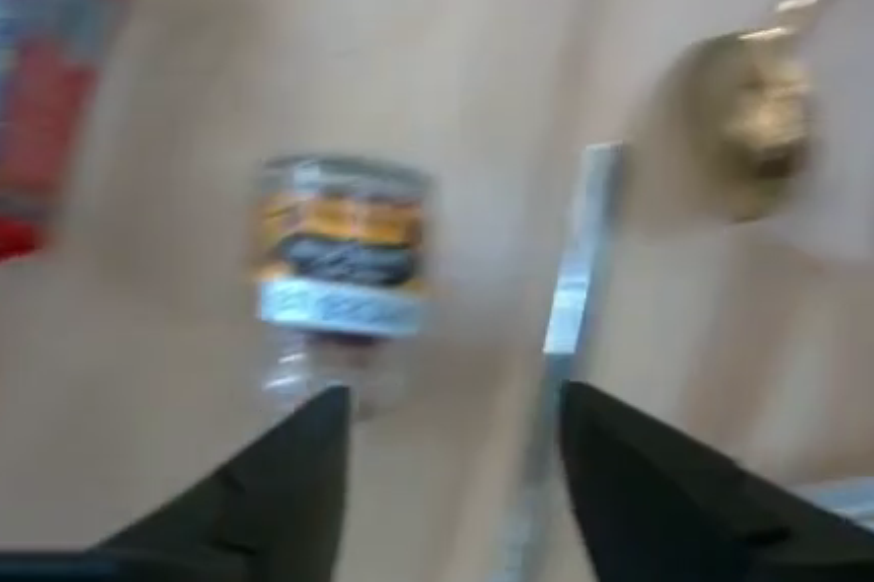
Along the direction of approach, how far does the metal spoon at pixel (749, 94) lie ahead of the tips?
roughly 2.8in
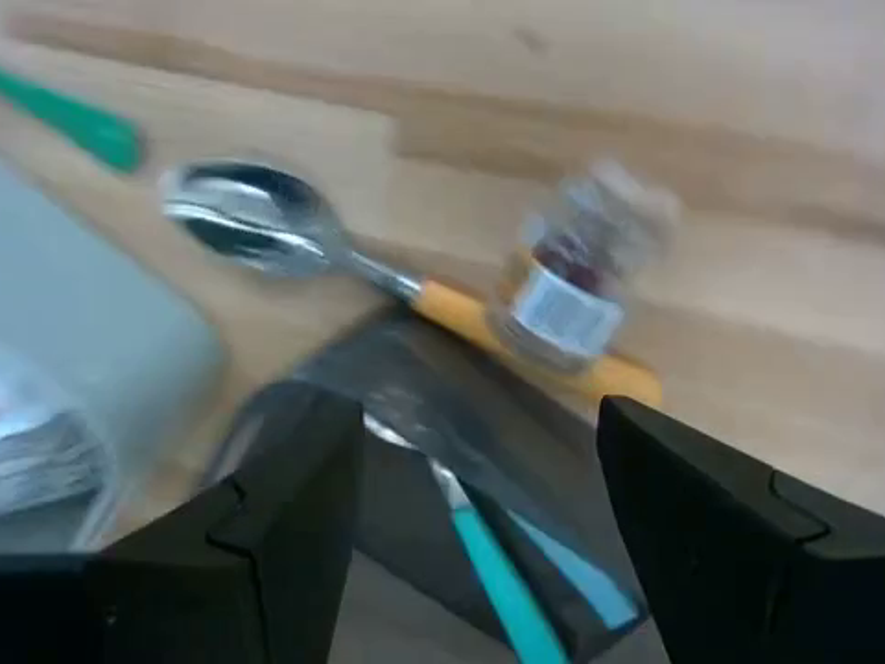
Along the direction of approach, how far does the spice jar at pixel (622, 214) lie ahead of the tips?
roughly 4.1in
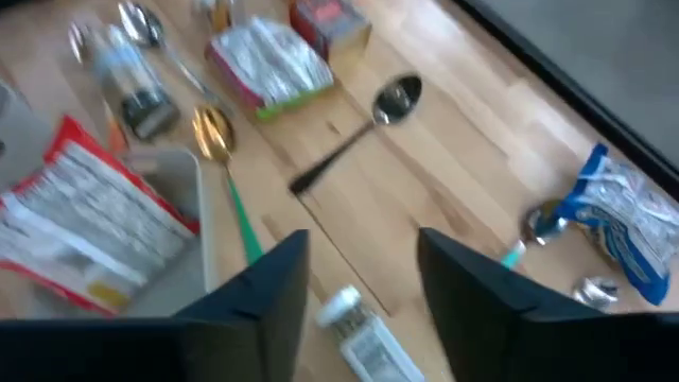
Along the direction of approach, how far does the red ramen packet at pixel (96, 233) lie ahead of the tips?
roughly 5.5in
